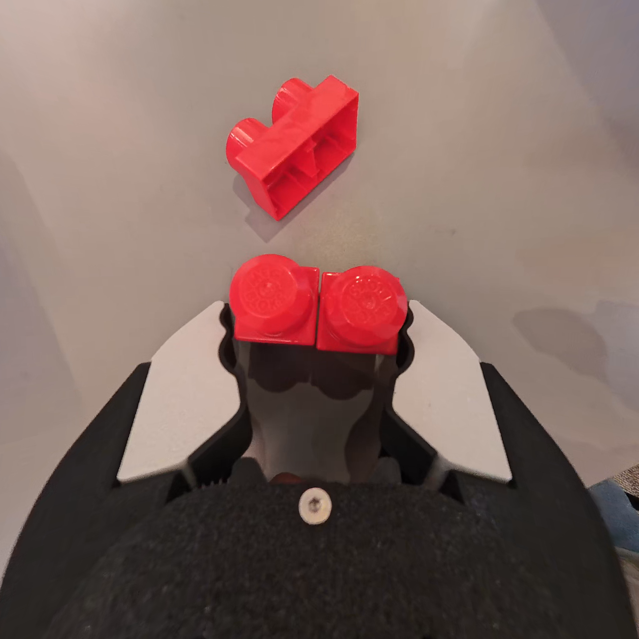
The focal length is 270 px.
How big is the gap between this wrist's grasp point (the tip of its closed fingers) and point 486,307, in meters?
0.090

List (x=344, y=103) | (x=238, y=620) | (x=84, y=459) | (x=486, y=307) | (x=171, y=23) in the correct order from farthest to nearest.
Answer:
(x=171, y=23)
(x=486, y=307)
(x=344, y=103)
(x=84, y=459)
(x=238, y=620)

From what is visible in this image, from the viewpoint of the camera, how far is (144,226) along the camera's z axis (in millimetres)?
150

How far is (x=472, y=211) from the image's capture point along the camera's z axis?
151mm

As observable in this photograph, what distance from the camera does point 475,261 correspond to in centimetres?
14.7

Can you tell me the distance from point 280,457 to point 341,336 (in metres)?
0.081

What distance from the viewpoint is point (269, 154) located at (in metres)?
0.120

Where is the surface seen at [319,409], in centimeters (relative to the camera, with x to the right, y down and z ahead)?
(0.0, 4.6, 13.6)

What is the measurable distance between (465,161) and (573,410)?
14.6 centimetres

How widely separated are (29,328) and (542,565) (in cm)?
21.6

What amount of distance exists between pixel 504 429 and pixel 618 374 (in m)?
0.130

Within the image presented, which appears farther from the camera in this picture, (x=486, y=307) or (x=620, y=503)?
(x=620, y=503)

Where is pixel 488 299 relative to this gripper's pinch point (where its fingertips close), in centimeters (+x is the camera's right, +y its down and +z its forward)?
(9.2, -0.1, 0.1)

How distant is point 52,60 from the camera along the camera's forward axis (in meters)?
0.165

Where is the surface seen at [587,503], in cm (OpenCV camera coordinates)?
(5.3, 3.6, 5.3)

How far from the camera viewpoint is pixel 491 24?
16.9 centimetres

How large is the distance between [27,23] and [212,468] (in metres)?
0.291

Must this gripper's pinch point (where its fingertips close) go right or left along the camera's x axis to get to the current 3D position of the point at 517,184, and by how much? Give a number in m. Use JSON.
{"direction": "right", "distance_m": 0.114}

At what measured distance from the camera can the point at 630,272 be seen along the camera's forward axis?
14.6cm

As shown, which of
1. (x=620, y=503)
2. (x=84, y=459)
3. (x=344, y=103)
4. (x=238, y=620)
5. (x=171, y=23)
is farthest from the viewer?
(x=620, y=503)

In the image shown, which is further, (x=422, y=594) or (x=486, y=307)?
(x=486, y=307)

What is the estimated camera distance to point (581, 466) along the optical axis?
0.132m

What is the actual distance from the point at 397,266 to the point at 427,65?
13.0 cm

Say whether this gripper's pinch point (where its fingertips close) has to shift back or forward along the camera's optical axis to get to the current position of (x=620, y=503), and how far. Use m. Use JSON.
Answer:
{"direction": "forward", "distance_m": 0.134}

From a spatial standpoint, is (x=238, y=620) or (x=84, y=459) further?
(x=84, y=459)

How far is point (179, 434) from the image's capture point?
6.5cm

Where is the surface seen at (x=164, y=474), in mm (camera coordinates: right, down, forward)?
(-33, 33, 58)
